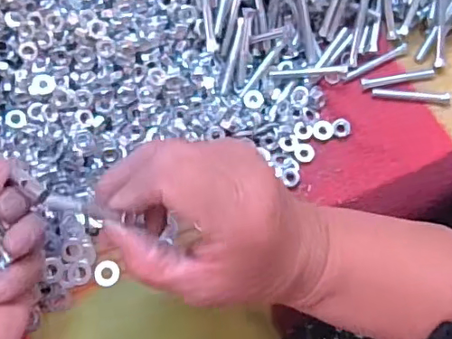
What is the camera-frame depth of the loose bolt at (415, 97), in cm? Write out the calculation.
Edge pixels: (370, 94), (451, 100)
Actual size across the line of sight ≈ 6.1 cm
Apparent size = √((451 - 370)² + (100 - 94)²) = 81 px
Focal length ≈ 540 px
Distance from the camera = focal length × actual size / apparent size = 540 × 6.1 / 81 = 40.7 cm
